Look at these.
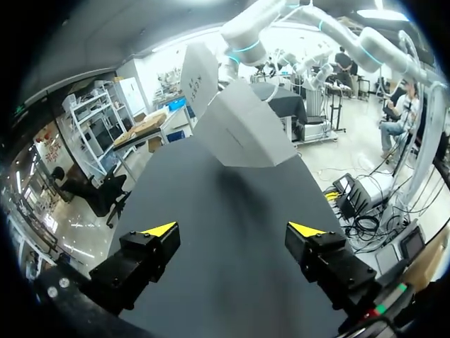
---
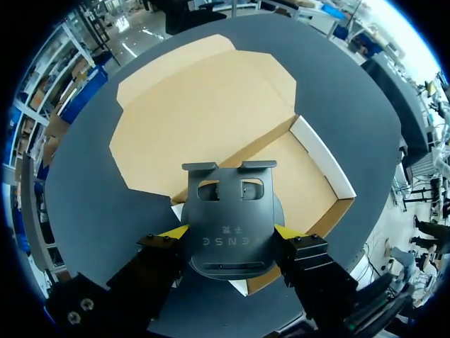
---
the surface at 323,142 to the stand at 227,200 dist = 0.21 meters
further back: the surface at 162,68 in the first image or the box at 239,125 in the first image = the surface at 162,68 in the first image
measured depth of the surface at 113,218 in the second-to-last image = 1.50 meters
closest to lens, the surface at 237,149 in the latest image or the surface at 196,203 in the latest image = the surface at 196,203 in the latest image
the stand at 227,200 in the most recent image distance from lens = 0.10 meters
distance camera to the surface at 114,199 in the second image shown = 0.20 meters
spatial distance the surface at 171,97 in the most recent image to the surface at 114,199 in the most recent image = 0.19 meters
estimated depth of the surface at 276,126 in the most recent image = 0.17 meters
